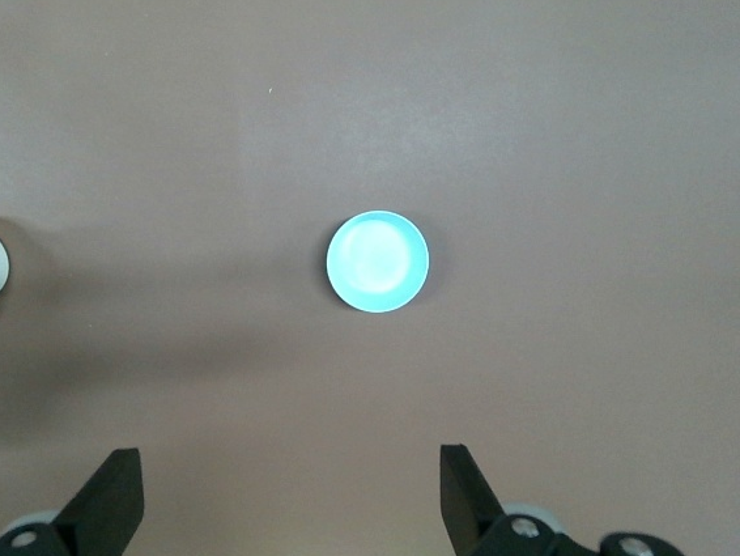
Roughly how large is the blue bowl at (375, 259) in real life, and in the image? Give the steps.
Real span ≈ 12.3 cm
Edges: (326, 262), (429, 262)
Span in pixels = 429 - 326 = 103 px
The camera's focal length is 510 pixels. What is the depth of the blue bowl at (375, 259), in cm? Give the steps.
Depth = focal length · real span / span in pixels = 510 · 12.3 / 103 = 60.9 cm
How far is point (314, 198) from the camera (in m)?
0.620
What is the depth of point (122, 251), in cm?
62.7
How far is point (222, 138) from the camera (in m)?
0.606
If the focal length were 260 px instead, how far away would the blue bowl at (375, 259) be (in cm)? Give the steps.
Depth = focal length · real span / span in pixels = 260 · 12.3 / 103 = 31.0 cm
